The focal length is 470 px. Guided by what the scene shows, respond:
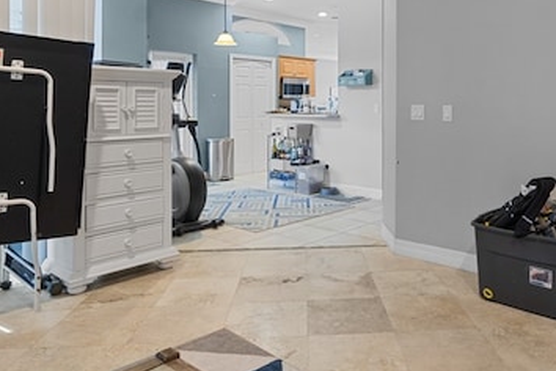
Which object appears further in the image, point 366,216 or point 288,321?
point 366,216

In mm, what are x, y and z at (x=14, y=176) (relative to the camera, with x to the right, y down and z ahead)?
(-1268, -64, 2607)

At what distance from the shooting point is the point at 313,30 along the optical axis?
31.3 ft

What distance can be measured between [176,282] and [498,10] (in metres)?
2.70

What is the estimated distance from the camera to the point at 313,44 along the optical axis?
10.3 m

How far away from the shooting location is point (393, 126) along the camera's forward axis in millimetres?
3544

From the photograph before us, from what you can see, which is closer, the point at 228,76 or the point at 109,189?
the point at 109,189

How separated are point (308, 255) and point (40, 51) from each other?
2.16m

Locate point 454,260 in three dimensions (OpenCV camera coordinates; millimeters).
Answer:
(1240, 521, 3203)

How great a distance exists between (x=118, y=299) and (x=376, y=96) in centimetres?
379

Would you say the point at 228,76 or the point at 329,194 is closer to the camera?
the point at 329,194

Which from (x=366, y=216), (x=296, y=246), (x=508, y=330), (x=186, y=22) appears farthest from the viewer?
(x=186, y=22)

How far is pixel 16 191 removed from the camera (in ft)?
8.60

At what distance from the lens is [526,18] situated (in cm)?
260

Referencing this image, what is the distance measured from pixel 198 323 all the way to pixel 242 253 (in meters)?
1.14

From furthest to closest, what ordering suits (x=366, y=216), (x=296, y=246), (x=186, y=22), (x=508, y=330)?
1. (x=186, y=22)
2. (x=366, y=216)
3. (x=296, y=246)
4. (x=508, y=330)

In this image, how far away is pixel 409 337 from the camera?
2.32 m

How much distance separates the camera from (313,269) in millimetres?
3331

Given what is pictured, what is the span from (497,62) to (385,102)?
106cm

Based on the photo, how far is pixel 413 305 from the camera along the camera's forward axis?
8.75 ft

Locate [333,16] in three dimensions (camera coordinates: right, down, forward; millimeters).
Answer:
(1053, -3184, 8516)

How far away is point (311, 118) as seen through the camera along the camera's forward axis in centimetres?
634

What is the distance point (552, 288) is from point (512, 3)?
5.63 feet
